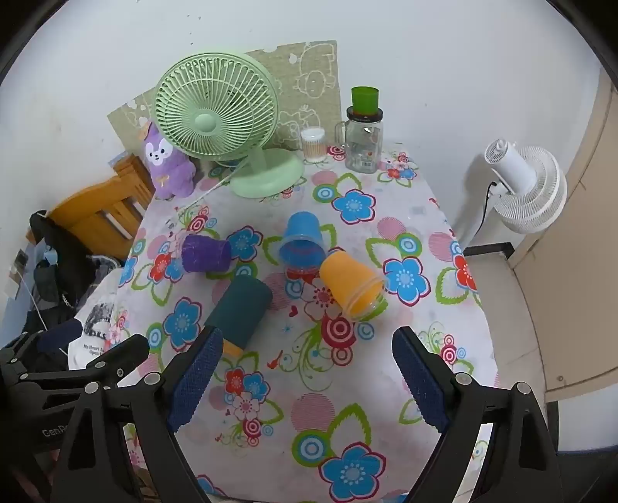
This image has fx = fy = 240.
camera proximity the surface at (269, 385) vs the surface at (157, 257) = surface at (269, 385)
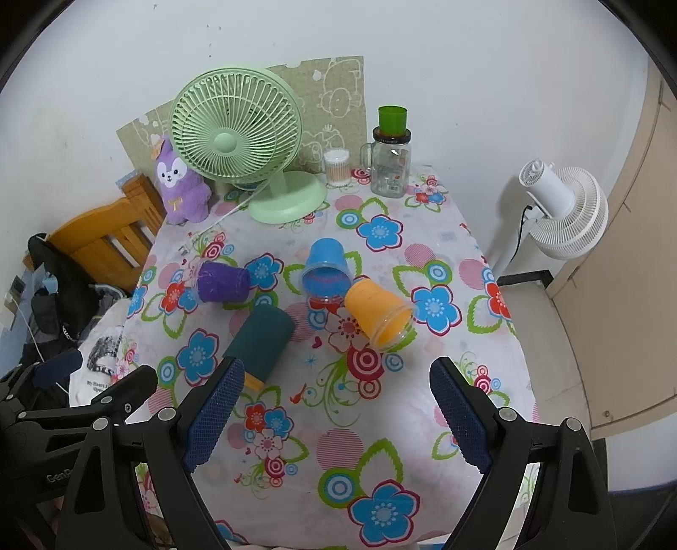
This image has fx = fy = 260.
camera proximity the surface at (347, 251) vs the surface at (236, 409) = surface at (236, 409)
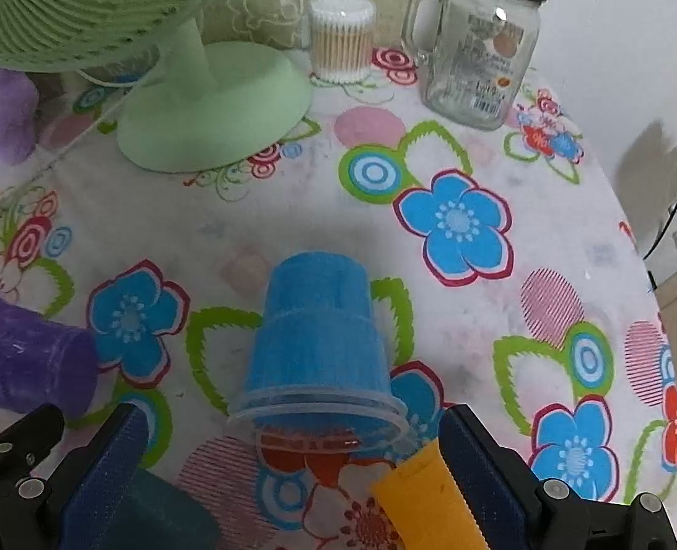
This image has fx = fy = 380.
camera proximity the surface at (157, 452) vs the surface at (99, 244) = surface at (157, 452)
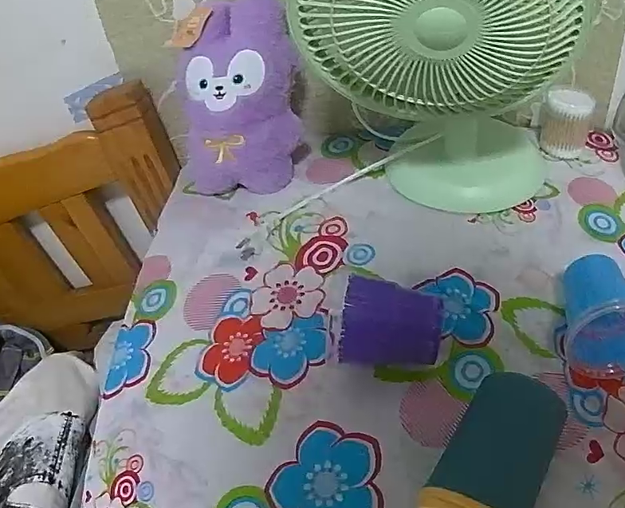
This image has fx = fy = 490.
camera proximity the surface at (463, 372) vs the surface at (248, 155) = surface at (463, 372)
